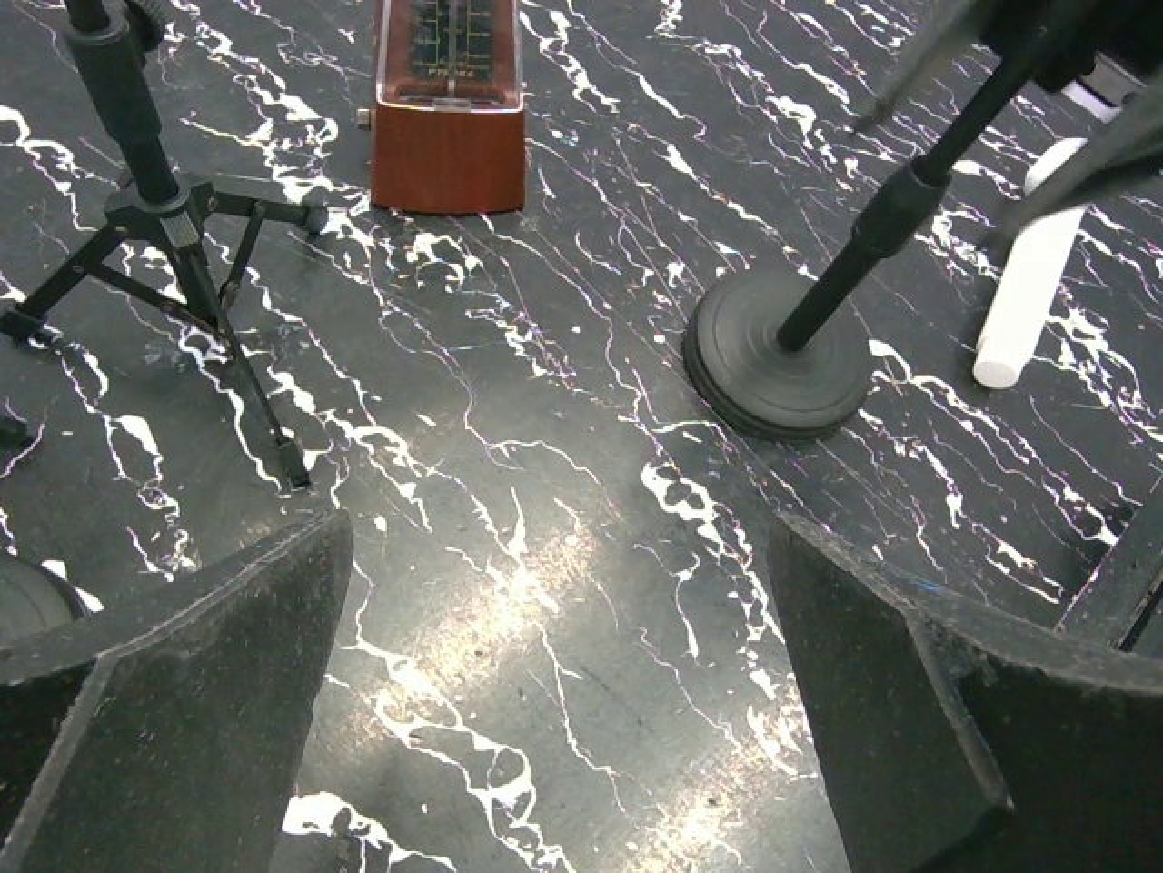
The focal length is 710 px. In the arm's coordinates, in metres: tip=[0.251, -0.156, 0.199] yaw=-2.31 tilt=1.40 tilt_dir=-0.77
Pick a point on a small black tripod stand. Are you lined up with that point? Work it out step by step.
Small black tripod stand: pixel (159, 208)
Spot straight below the gripper: (485, 694)
Gap right in the picture ≈ -0.146 m
Gap up in the picture ≈ 0.159 m
Picture right, in the arm's axes = (cos(yaw), sin(yaw)) = (cos(-2.31), sin(-2.31)) = (-0.674, -0.739)
Picture up, in the arm's axes = (-sin(yaw), cos(yaw)) = (0.739, -0.674)
Move = gap right × picture right + gap up × picture up = -0.146 × (-0.674, -0.739) + 0.159 × (0.739, -0.674) = (0.216, 0.001) m
Target = tip + move = (0.251, -0.156) + (0.216, 0.001) = (0.467, -0.155) m
Distance to move = √(0.216² + 0.001²) = 0.216 m
Lined up (within 0.02 m)? 0.216 ≥ 0.02, so no
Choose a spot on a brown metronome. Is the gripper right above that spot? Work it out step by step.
Brown metronome: pixel (446, 119)
Spot straight below the gripper: (485, 694)
Gap right in the picture ≈ -0.044 m
Gap up in the picture ≈ 0.281 m
Picture right, in the arm's axes = (cos(yaw), sin(yaw)) = (cos(-2.31), sin(-2.31)) = (-0.674, -0.739)
Picture up, in the arm's axes = (-sin(yaw), cos(yaw)) = (0.739, -0.674)
Move = gap right × picture right + gap up × picture up = -0.044 × (-0.674, -0.739) + 0.281 × (0.739, -0.674) = (0.237, -0.157) m
Target = tip + move = (0.251, -0.156) + (0.237, -0.157) = (0.488, -0.313) m
Distance to move = √(0.237² + (-0.157)²) = 0.284 m
Lined up (within 0.02 m)? 0.284 ≥ 0.02, so no
